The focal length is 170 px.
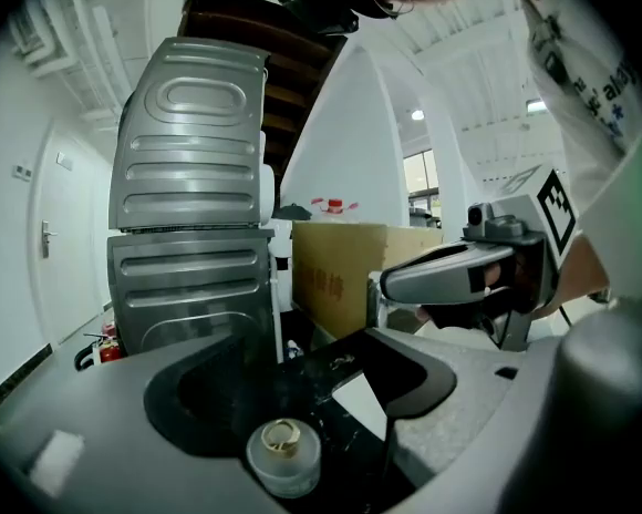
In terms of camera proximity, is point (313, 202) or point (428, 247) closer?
point (428, 247)

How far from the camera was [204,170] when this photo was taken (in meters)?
0.393

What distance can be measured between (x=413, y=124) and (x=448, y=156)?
5.416m

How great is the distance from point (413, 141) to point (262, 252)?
7.153 meters

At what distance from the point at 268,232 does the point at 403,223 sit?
0.797 m

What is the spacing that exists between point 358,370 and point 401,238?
1.256 feet

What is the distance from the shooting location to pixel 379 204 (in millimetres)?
1053

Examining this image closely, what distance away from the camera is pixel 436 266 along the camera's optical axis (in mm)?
108

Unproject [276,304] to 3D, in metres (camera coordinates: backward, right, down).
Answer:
(-0.578, -0.160, 0.171)

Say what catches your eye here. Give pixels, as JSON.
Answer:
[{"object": "dark veined table", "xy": [345, 425]}, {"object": "small bottle", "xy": [285, 454]}]

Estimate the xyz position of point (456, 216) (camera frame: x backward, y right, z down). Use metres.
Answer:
(-1.298, 1.252, -0.362)

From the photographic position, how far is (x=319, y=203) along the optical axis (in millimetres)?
732

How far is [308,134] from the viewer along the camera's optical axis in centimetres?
162.3

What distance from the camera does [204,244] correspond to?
1.367ft

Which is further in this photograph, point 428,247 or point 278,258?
point 278,258

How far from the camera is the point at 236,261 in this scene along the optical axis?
1.565 feet

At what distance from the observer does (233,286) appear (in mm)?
476

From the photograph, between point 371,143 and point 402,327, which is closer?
point 402,327
